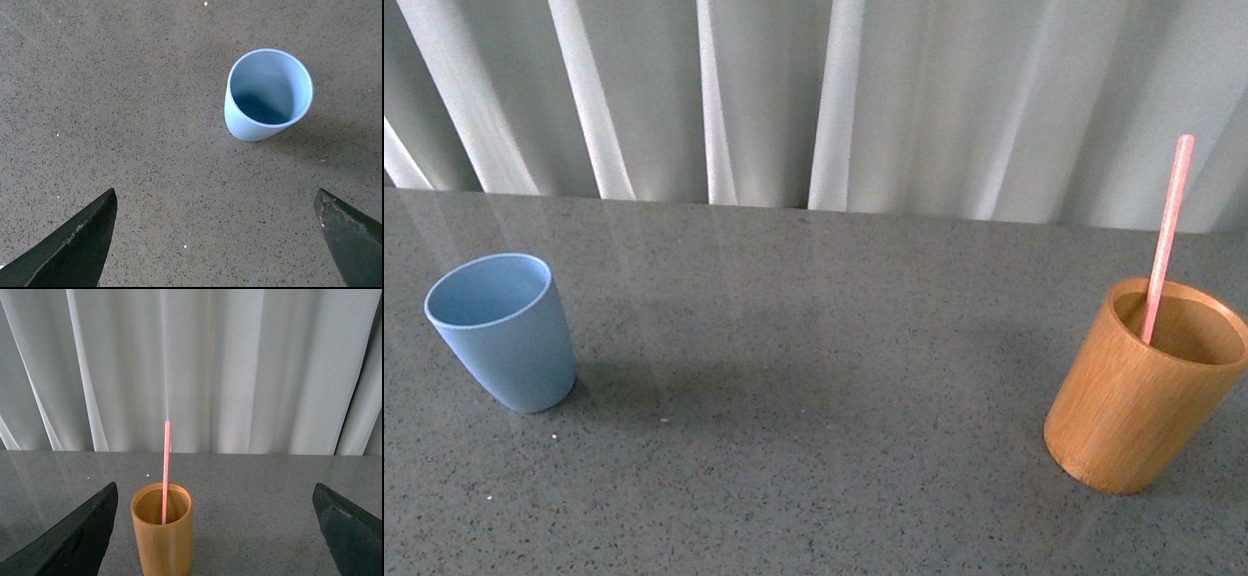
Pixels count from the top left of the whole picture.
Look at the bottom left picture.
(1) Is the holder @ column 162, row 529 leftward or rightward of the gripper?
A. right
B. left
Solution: B.
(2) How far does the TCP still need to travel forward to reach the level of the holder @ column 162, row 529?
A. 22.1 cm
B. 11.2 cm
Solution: B.
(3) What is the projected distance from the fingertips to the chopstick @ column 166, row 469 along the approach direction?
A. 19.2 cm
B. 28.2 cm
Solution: A.
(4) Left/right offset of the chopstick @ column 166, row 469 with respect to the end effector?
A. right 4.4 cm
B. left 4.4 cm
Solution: B.
